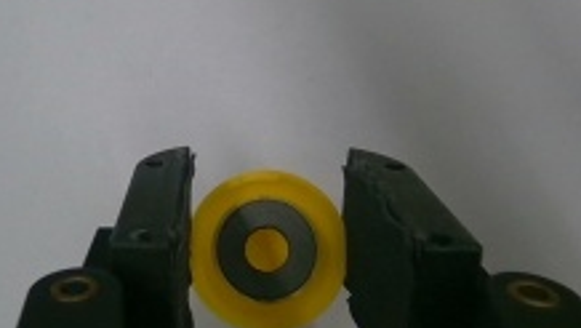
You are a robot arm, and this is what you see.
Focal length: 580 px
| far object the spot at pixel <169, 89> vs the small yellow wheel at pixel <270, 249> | spot at pixel <169, 89> |
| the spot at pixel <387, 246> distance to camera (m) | 0.079 |
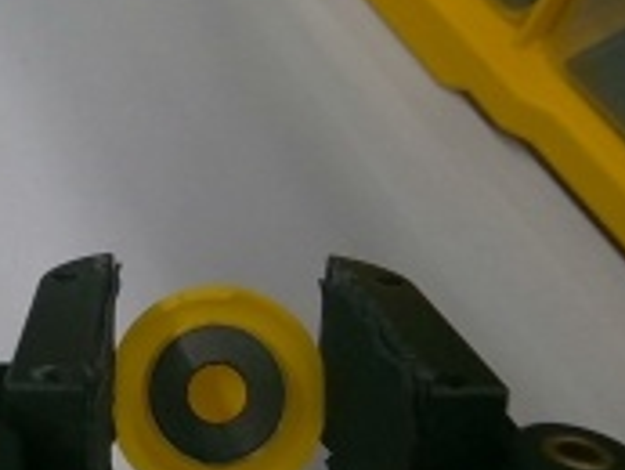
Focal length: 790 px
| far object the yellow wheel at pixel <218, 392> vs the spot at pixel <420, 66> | spot at pixel <420, 66> |
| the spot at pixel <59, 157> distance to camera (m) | 0.229 |
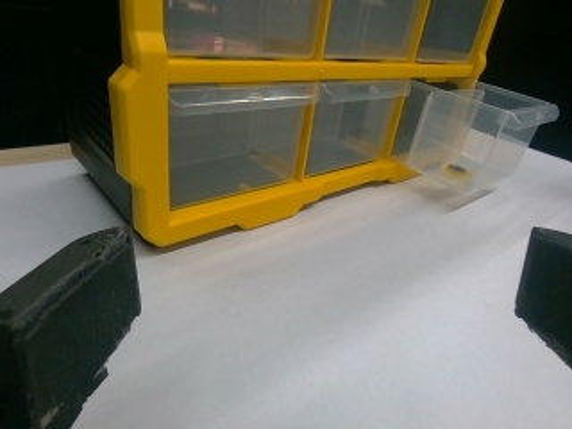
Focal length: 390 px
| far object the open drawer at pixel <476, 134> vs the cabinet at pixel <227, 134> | open drawer |
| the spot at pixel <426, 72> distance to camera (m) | 0.368 |
